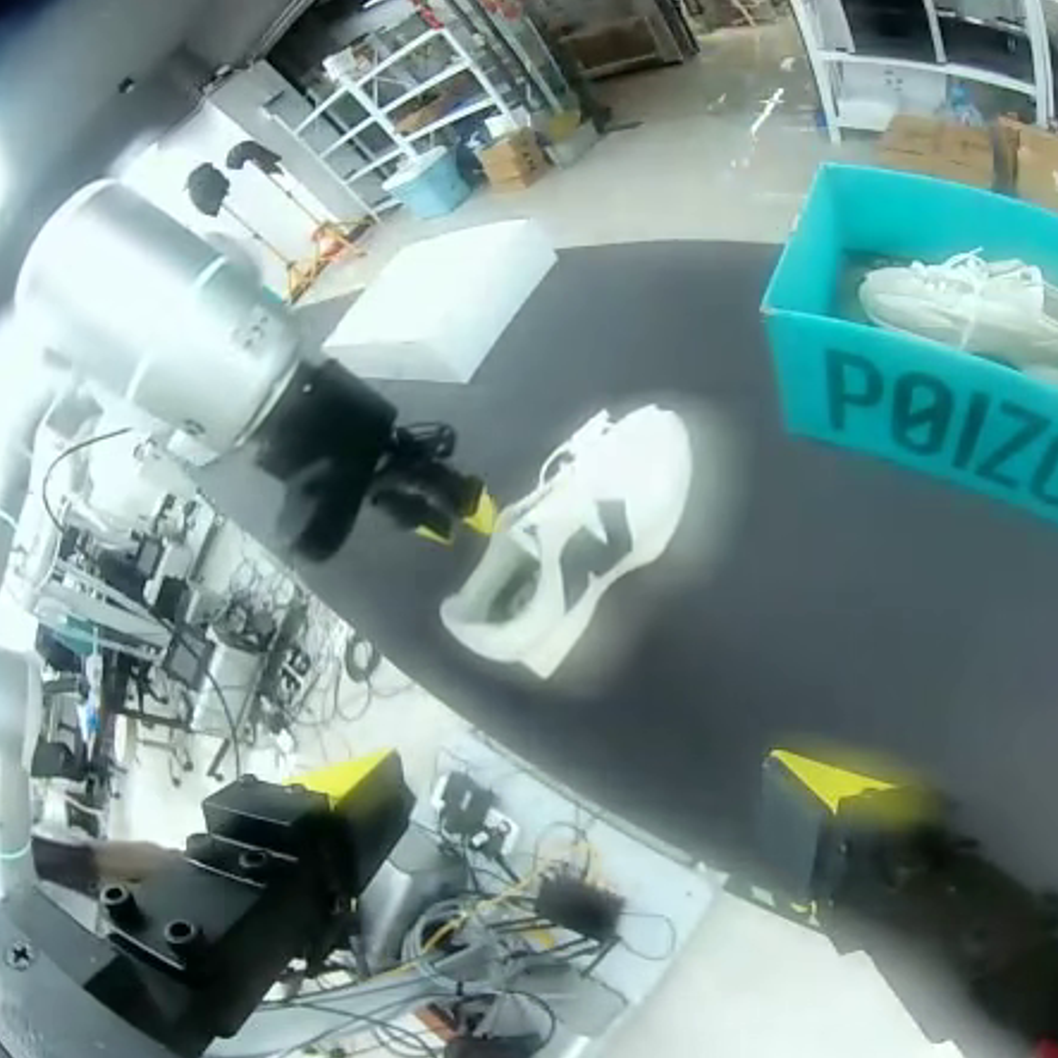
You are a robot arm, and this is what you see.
Estimate the shoe's real width, not how big it looks in the image. Report lengths in centimetres. A rough figure will do. Say it as you would aloud. eleven centimetres
Tell me the distance between the shoe at x=569, y=536 and the shoebox at x=992, y=454. Report lengths in centimetres. A rough figure will do. Say it as you would aloud. thirty-seven centimetres
The shoebox — depth? Report lengths in centimetres. A rough figure will do. Say it as you would aloud. thirty centimetres
